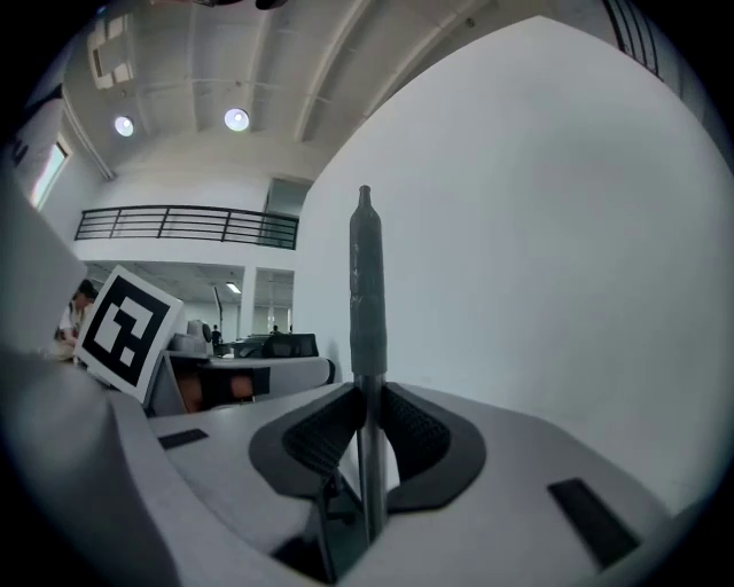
[INFO] sensor-to-spot at column 251, row 261 distance (centimetres): 307.2
[INFO] which farther the spot at column 429, row 213 vs the spot at column 343, row 319: spot at column 343, row 319
[INFO] nearer item, the spot at column 380, row 193 vs the spot at column 482, row 360: spot at column 482, row 360
[INFO] the spot at column 251, row 261–the spot at column 500, row 291 distance (centimetres): 391.5
[INFO] camera depth of the spot at column 500, row 291 (centimetres): 30.1
[INFO] the spot at column 248, row 257 distance from viewpoint (centimetres): 303.8
[INFO] 3D distance between the spot at column 429, row 213 and the spot at column 482, row 360 (centimetres): 43.0
